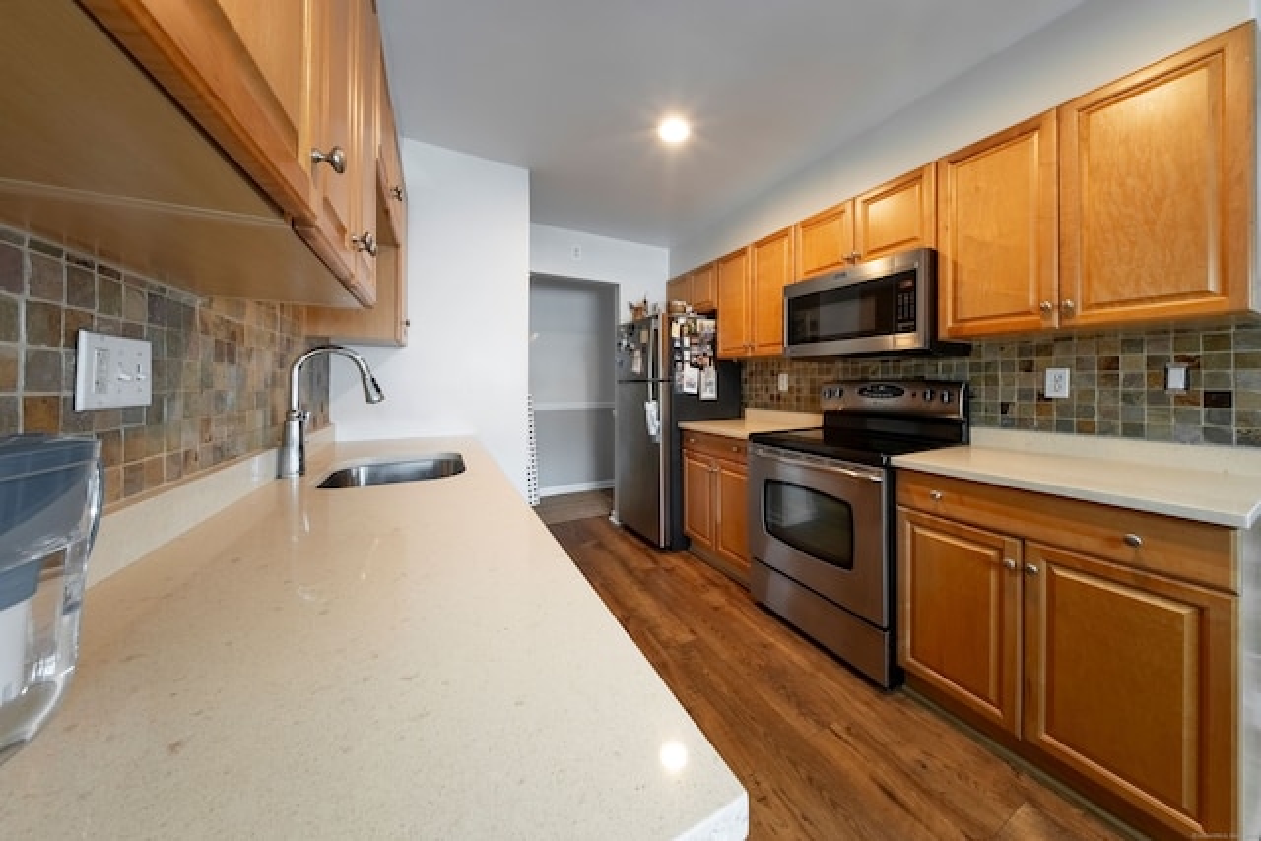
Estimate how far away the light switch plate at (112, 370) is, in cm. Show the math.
Endpoints: (81, 329), (81, 411)
True size ≈ 12.0 cm
Apparent size = 411 − 329 = 82 px
Focal length ≈ 460 px
Distance from the camera = focal length × true size ÷ apparent size = 460 × 12.0 ÷ 82 = 67.3 cm
